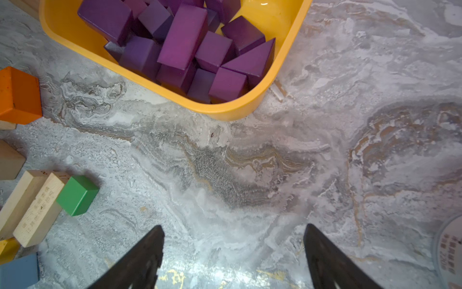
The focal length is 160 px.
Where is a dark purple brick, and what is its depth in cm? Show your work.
Location: (188, 30)
Endpoints: (169, 30), (200, 43)
Apparent span = √((200 - 169)² + (43 - 30)²) = 34 px
True span ≈ 3.2 cm
Distance from the camera = focal length · true span / apparent span = 160 · 3.2 / 34 = 15.1 cm
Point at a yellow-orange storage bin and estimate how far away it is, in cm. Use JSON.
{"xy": [276, 16], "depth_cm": 18.5}
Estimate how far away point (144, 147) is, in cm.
19.1
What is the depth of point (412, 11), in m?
0.17
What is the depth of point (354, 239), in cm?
14.4
